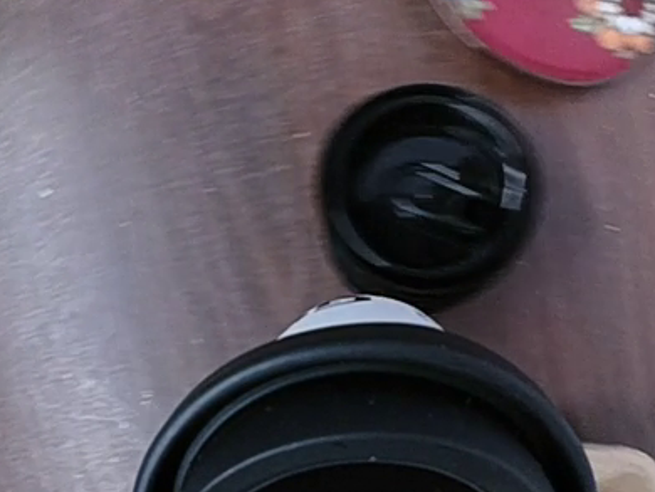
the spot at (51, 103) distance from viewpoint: 289 millimeters.
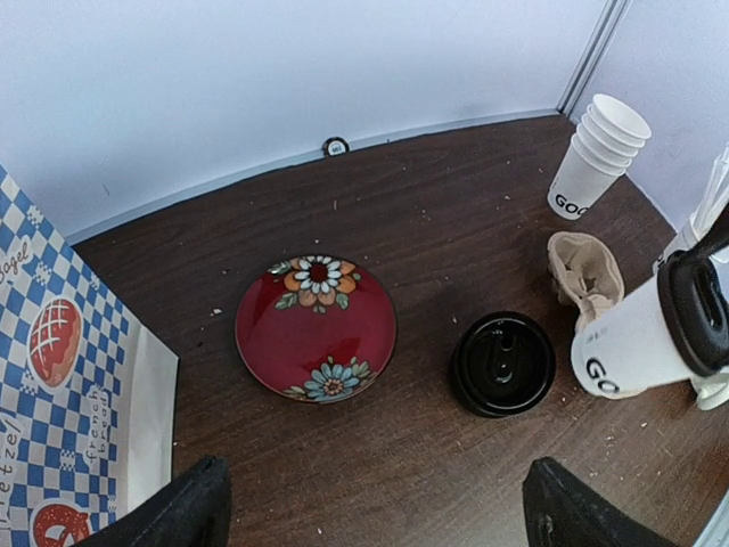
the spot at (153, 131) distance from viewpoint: 385 millimeters.
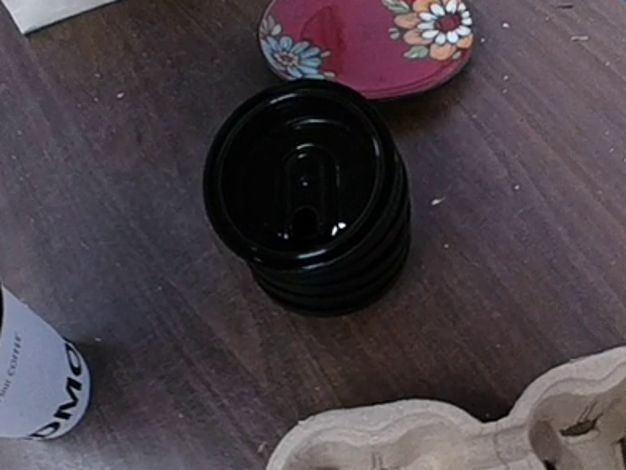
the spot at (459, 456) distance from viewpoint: 221 millimeters.
